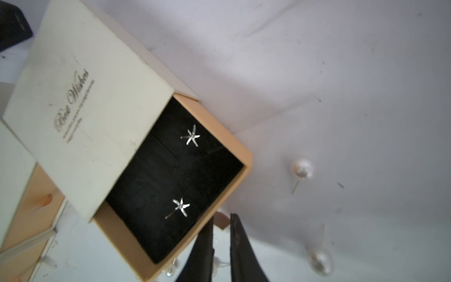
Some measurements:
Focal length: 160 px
The approach-axis offset between the TCP and the jewelry box at 93,98 is 2.3cm.
The end effector points straight at the jewelry box at 93,98 after shifting 7.1cm left and 6.7cm up.
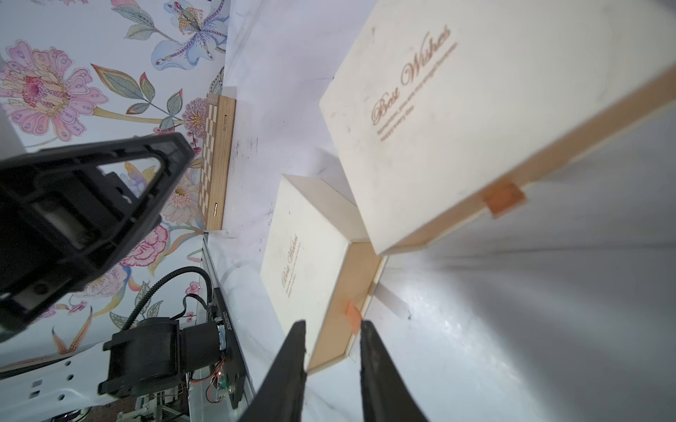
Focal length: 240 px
The approach-axis offset between the TCP and the jewelry box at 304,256 is 5.0cm.
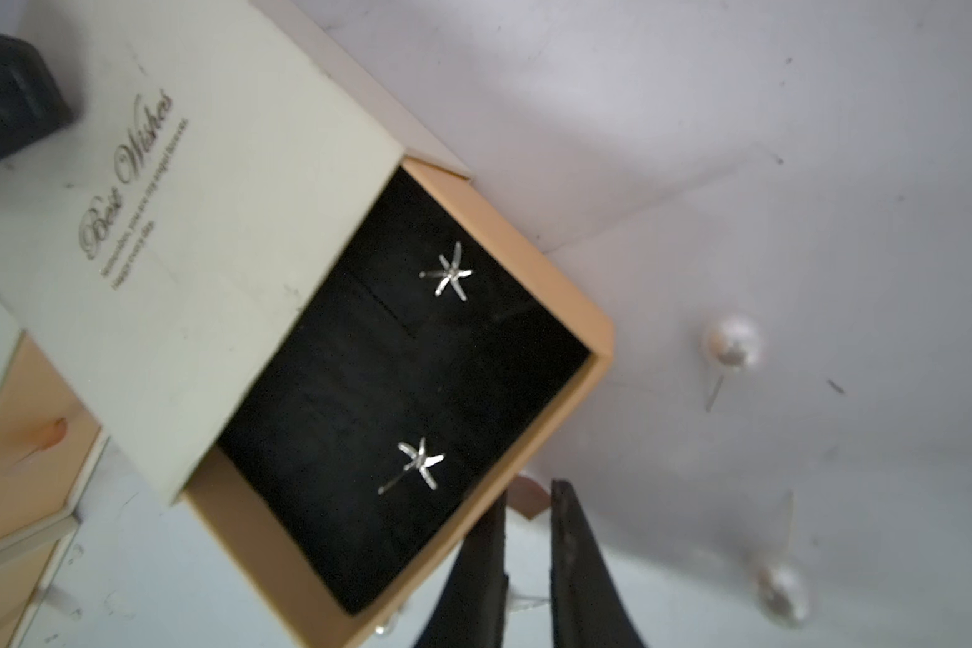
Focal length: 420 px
The approach-axis offset between the TCP and the jewelry box at 210,186 is 1.8cm.
